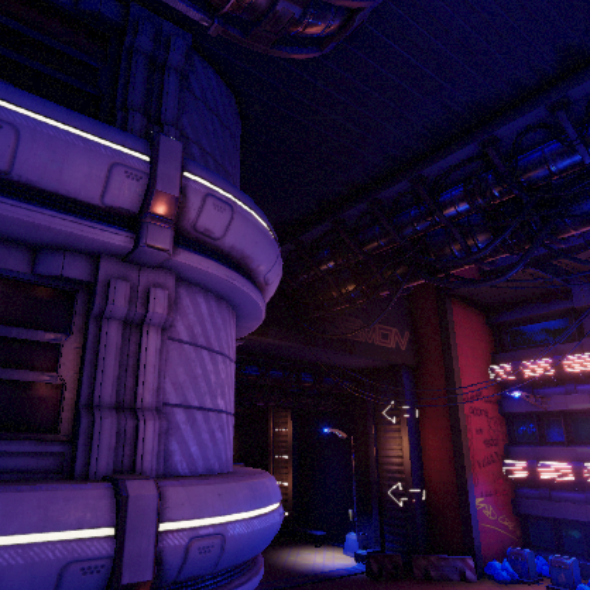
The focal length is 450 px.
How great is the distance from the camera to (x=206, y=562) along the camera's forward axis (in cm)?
540

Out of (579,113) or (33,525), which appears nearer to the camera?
(33,525)

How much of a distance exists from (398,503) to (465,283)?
13565 mm

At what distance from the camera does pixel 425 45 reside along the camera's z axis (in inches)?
368

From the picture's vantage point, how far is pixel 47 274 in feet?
19.0

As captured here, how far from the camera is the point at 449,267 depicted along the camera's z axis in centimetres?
1465

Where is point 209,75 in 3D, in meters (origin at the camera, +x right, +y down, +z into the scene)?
(-1.74, -4.34, 8.97)

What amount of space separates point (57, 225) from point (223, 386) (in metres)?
3.85

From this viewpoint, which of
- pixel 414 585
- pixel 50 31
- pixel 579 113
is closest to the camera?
pixel 50 31

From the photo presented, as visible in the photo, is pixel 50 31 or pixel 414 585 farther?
pixel 414 585

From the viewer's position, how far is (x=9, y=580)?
3.89 meters

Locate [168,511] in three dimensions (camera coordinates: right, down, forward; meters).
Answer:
(-1.50, 2.56, 5.10)

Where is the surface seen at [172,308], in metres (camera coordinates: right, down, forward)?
(-1.87, 0.21, 6.64)

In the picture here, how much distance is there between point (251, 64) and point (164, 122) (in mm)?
2972

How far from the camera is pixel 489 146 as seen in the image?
11.5 m

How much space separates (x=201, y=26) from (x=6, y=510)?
27.9 ft

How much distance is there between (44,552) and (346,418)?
23.6m

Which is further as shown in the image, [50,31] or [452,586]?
[452,586]

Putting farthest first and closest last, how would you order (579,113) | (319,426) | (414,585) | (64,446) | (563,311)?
(319,426) > (563,311) > (414,585) > (579,113) > (64,446)

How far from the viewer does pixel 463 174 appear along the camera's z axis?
42.9ft

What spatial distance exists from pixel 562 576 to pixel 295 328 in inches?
556

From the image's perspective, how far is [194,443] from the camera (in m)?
6.76

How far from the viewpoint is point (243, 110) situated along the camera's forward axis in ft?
35.1
